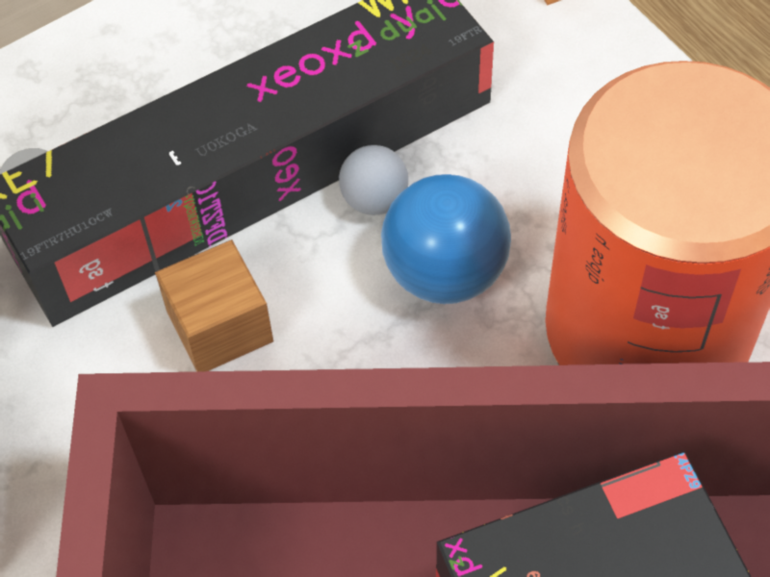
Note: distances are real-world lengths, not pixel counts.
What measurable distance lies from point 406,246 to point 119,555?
0.15 metres

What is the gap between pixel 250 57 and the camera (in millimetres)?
559

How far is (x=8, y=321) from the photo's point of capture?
21.56 inches

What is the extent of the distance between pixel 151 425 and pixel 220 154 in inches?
4.84

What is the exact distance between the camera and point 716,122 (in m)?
0.45

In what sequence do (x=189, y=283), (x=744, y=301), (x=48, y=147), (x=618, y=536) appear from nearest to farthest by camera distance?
(x=618, y=536)
(x=744, y=301)
(x=189, y=283)
(x=48, y=147)

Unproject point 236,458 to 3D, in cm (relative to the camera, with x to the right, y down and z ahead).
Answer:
(-4.7, 5.4, 47.4)

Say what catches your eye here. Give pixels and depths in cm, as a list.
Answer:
- ball (446, 238): 51.1 cm
- box (237, 146): 53.8 cm

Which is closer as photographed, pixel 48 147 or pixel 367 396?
pixel 367 396

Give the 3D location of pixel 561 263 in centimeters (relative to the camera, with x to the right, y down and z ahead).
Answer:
(5.7, -0.8, 48.5)

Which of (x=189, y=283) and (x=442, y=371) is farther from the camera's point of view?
(x=189, y=283)

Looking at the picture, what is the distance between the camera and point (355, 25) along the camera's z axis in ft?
1.85

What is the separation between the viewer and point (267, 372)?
1.476 feet

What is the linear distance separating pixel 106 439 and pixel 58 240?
4.13 inches

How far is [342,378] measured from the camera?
0.45 metres

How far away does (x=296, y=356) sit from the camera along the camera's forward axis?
0.54 meters

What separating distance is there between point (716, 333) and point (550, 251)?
4.02 inches

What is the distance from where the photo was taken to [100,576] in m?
0.42
